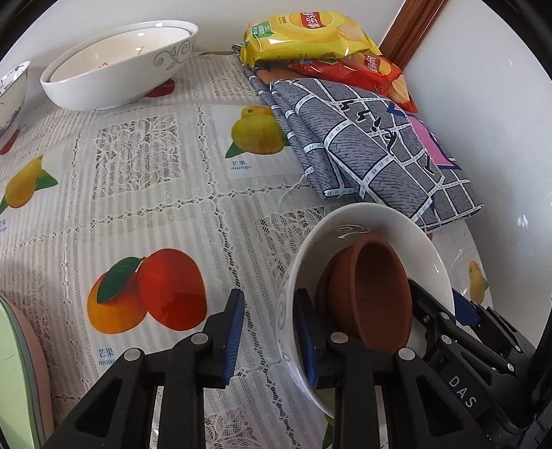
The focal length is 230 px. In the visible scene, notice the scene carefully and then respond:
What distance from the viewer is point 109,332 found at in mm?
99

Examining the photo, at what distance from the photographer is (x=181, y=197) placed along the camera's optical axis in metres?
0.152

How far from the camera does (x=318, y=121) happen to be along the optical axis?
164 millimetres

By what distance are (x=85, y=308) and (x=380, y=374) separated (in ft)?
0.540

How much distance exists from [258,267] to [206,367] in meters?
0.090

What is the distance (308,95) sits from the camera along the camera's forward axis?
0.566ft

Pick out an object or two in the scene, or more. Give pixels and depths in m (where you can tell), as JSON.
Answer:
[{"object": "desk", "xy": [170, 204], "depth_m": 0.148}, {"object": "pink plate", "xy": [35, 354]}, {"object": "white bowl", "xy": [349, 226], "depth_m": 0.120}]

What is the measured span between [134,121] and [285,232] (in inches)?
6.95

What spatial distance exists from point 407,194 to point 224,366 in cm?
14.3

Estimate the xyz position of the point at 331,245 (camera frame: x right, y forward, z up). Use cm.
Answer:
(3.0, 11.6, -1.1)

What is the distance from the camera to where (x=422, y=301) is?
0.376 feet

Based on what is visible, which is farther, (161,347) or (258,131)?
(258,131)

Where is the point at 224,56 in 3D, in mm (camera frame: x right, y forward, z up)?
(-78, 278, 269)

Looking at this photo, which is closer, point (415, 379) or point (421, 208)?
point (415, 379)

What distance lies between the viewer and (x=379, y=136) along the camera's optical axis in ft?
0.694

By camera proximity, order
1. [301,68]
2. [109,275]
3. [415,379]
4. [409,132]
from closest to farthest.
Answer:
[415,379]
[109,275]
[409,132]
[301,68]

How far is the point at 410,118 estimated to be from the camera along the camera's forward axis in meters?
0.253

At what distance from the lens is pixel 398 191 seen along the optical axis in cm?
13.4
